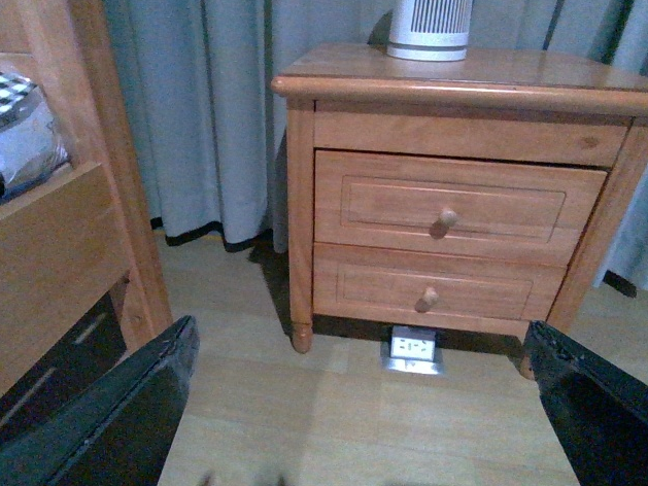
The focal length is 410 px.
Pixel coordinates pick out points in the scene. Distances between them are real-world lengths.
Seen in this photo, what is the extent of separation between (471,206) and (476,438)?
361mm

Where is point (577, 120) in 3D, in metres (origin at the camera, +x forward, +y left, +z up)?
(0.443, -0.274, 0.132)

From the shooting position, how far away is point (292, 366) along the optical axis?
28.79 inches

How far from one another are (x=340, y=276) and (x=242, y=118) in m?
0.401

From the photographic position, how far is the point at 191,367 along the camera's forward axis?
0.322 feet

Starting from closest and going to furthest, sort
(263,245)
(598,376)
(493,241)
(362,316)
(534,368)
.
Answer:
1. (598,376)
2. (534,368)
3. (493,241)
4. (362,316)
5. (263,245)

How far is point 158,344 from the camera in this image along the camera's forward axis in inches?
3.40

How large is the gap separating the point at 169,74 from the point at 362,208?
0.502 m

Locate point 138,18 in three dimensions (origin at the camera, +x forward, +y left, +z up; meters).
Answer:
(0.714, 0.323, 0.392)

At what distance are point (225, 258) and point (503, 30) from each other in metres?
0.750

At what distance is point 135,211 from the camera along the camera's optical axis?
553 millimetres

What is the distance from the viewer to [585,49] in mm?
712

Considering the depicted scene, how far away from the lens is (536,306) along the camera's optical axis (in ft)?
1.901

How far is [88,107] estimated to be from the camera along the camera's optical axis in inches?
17.07

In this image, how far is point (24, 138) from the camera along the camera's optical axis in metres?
0.403

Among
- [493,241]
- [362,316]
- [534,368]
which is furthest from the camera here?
[362,316]

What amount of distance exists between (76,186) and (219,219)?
549mm

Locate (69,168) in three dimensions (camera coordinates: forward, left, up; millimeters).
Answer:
(472, 294, 86)

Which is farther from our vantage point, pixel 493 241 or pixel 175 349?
pixel 493 241

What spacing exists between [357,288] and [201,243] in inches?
22.72

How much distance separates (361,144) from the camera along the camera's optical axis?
0.496 meters

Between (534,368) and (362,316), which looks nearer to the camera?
(534,368)
